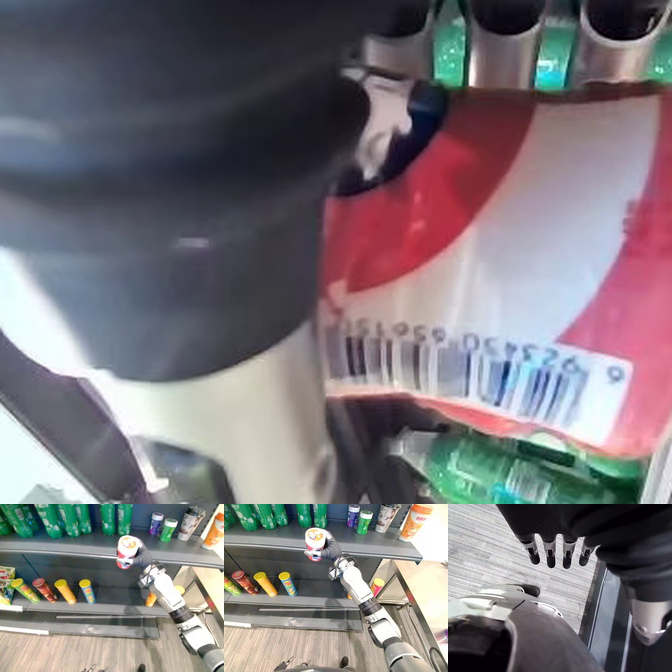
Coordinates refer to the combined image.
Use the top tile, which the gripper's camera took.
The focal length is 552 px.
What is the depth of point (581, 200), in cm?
8.4
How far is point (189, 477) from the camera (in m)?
0.075
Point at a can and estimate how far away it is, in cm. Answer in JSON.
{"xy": [561, 255], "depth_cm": 8.4}
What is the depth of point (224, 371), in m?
0.067
